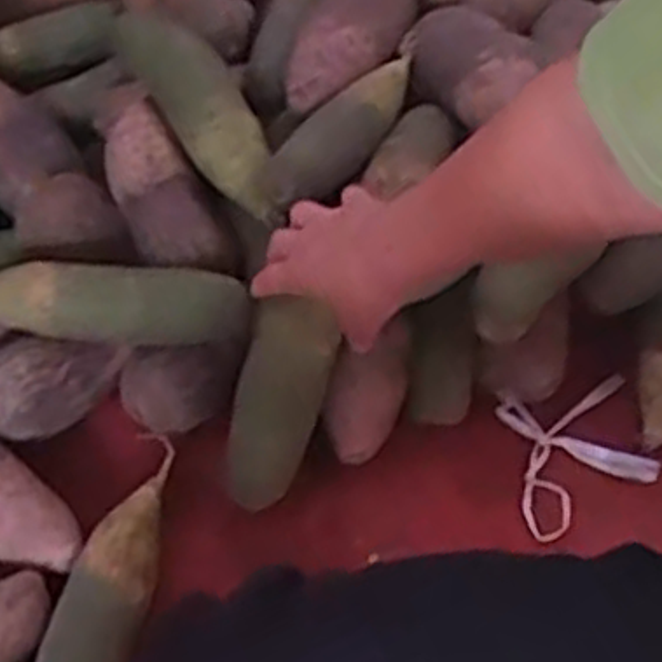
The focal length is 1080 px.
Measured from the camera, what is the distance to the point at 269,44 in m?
0.930

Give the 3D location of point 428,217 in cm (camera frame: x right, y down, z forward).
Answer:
(4.9, -5.7, 53.9)

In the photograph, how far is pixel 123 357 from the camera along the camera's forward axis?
0.807 m

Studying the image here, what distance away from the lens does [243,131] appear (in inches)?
32.14

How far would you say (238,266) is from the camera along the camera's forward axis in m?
0.791

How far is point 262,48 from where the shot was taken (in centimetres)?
92.7

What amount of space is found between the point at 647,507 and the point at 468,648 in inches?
20.44

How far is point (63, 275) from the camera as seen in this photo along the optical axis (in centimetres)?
76.8

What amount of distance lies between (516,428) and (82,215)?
36.6 centimetres

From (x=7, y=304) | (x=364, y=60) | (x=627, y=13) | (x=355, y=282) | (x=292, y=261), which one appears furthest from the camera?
(x=364, y=60)

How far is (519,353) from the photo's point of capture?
82.2 cm

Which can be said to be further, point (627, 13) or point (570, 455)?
point (570, 455)

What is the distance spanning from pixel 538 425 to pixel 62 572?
364mm

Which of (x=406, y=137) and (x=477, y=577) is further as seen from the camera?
(x=406, y=137)

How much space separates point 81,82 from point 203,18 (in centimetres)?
13.4

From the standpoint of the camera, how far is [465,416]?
82.4 cm

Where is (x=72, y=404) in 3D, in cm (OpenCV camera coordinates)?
(-19.0, 5.4, 79.9)

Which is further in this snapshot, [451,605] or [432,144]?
[432,144]

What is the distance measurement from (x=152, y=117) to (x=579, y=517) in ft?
1.425

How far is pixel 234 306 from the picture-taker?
0.769m

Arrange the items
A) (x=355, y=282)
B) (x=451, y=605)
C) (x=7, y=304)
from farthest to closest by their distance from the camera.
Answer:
(x=7, y=304), (x=355, y=282), (x=451, y=605)

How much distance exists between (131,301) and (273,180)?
0.136 m

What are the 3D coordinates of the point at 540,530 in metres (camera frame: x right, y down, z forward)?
(0.150, 0.142, 0.777)
